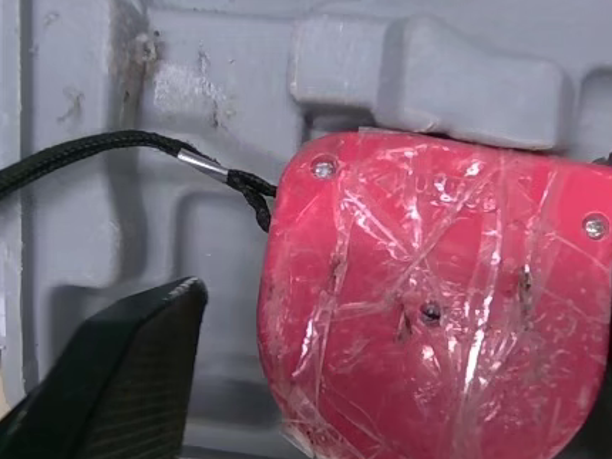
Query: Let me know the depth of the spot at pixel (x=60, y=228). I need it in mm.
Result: About 104 mm
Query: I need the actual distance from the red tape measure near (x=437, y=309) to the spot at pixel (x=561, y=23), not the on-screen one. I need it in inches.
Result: About 2.2 in
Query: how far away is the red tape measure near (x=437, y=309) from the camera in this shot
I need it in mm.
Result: About 84 mm
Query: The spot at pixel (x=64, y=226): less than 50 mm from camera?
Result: Nope
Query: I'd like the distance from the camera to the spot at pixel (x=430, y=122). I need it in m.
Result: About 0.092 m
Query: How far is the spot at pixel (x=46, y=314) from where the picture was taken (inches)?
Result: About 4.2 in
